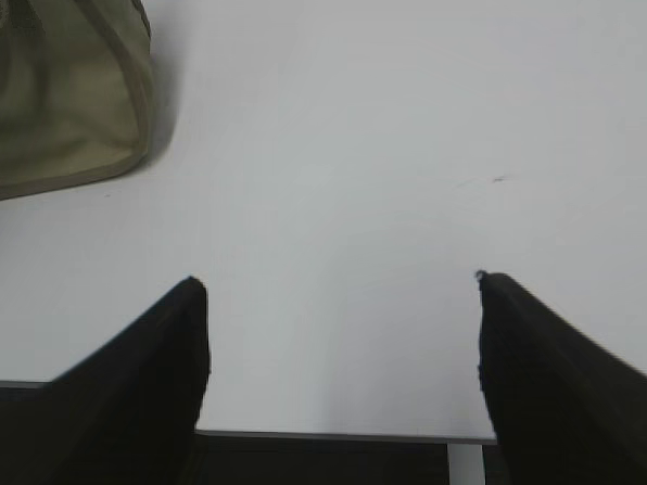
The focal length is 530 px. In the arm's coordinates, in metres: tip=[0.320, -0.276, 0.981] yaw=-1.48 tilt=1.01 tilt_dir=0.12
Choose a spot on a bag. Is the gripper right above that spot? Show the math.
Bag: at (65, 88)
Where the gripper would land: (360, 461)
Gap right in the image: about -0.196 m
Gap up in the image: about 0.233 m
Image right, in the arm's axes = (cos(yaw), sin(yaw)) = (cos(-1.48), sin(-1.48)) = (0.091, -0.996)
Image up, in the arm's axes = (-sin(yaw), cos(yaw)) = (0.996, 0.091)
Move = gap right * image right + gap up * image up = -0.196 * (0.091, -0.996) + 0.233 * (0.996, 0.091) = (0.214, 0.216) m
Goal = tip + move = (0.320, -0.276) + (0.214, 0.216) = (0.534, -0.060) m
Length of the move = sqrt(0.214^2 + 0.216^2) = 0.304 m
Lined up (within 0.02 m)? 0.304 >= 0.02, so no
